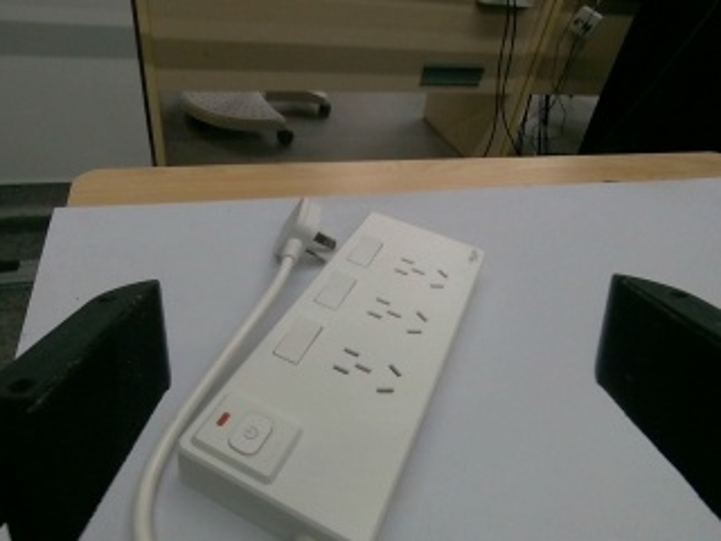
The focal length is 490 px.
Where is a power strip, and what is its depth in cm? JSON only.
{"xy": [296, 442], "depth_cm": 20.4}
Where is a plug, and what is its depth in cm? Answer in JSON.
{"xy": [303, 240], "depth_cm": 31.8}
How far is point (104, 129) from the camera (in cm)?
129.7
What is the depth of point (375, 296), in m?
0.281
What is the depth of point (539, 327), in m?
0.314
